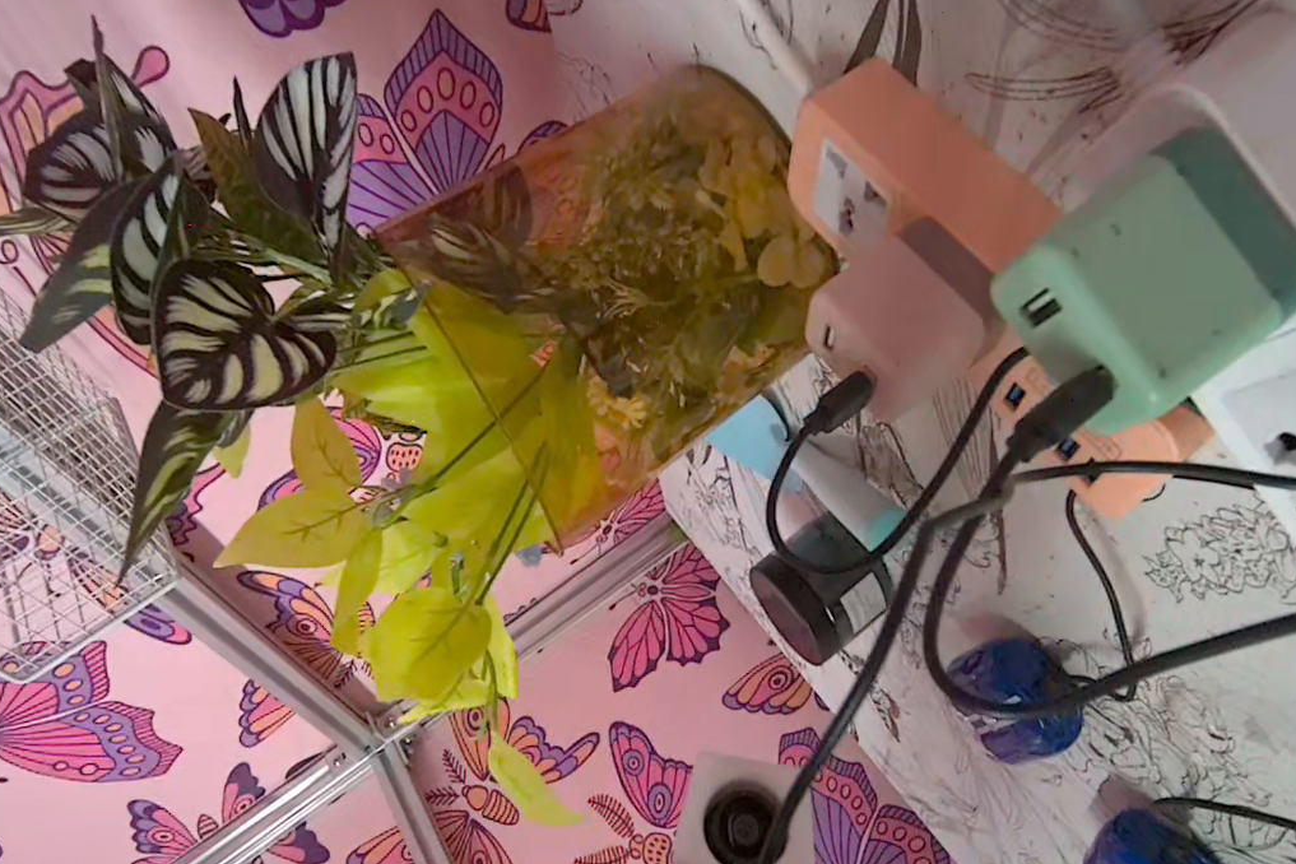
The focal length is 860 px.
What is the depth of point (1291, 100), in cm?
17.5
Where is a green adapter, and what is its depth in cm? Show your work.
Position in the image: (1161, 279)
Edges: (1092, 198), (1222, 367)
Size in pixels = sqrt((1222 - 1092)^2 + (367 - 198)^2) = 213 px
True size: about 3.9 cm
Depth = focal length * true size / size in pixels = 860 * 3.9 / 213 = 15.7 cm
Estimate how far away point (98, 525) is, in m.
0.564
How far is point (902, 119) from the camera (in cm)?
27.9
